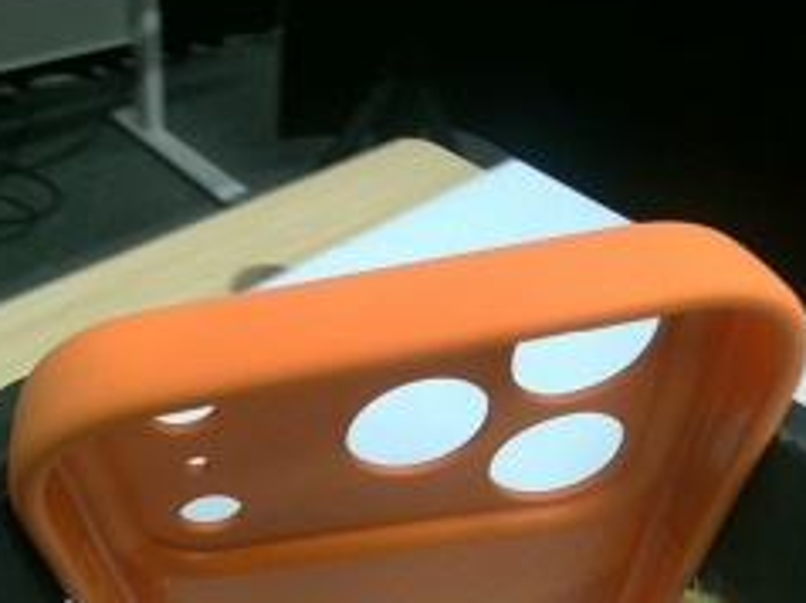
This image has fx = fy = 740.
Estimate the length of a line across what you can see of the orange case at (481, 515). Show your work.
Physical size ≈ 7.1 cm
Opposite edges: (67, 589), (747, 469)
Size in pixels = √((747 − 67)² + (589 − 469)²) = 691 px
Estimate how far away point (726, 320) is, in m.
0.071
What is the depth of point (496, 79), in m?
1.399
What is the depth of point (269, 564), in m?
0.087
